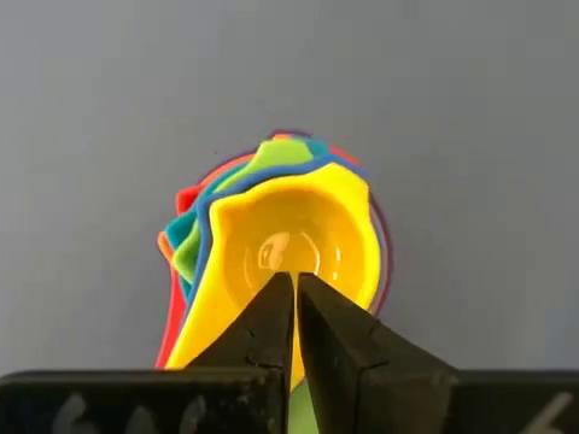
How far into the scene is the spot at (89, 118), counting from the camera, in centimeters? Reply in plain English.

The z-distance from the camera to the spot at (89, 118) is 20.7 centimeters.

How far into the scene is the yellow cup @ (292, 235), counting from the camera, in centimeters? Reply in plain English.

From the lens, the yellow cup @ (292, 235) is about 14.0 centimeters away.

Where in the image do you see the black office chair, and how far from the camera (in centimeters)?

I can't find the black office chair in this picture.

